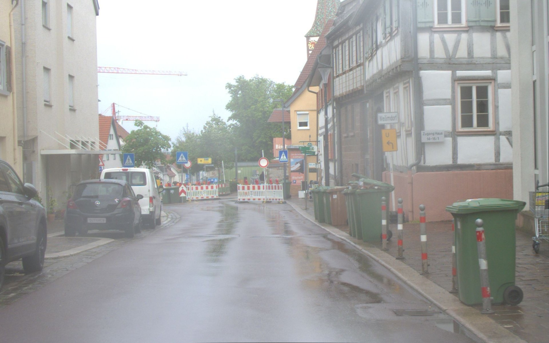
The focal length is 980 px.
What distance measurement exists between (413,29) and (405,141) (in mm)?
3152

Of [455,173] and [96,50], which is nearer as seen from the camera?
[455,173]

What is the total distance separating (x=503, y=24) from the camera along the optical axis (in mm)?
25813

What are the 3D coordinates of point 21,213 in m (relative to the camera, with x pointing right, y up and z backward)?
(-3.07, -0.55, -11.95)

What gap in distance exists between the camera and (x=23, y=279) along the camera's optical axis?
1302cm

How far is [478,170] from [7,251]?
673 inches

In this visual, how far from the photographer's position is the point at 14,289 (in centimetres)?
1169

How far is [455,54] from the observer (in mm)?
26143

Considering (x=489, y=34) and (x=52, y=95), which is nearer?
(x=489, y=34)

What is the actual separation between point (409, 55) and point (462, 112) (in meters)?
2.10

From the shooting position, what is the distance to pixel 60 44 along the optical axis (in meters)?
36.5

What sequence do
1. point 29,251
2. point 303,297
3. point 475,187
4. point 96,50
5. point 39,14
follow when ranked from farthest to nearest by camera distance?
point 96,50, point 39,14, point 475,187, point 29,251, point 303,297

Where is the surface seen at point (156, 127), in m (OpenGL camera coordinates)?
(-7.72, 2.67, -65.22)

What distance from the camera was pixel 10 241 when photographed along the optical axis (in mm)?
10497

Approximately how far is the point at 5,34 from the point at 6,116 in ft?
7.86

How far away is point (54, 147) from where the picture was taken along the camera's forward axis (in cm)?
3503

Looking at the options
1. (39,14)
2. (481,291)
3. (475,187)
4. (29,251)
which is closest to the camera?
(481,291)

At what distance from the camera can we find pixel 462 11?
97.9 feet

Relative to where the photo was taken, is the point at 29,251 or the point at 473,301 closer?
the point at 473,301

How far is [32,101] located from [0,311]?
80.5ft

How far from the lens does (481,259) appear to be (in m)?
9.76

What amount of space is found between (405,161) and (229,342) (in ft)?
73.6

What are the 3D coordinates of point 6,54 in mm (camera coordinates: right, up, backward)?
(-7715, 3276, -28351)
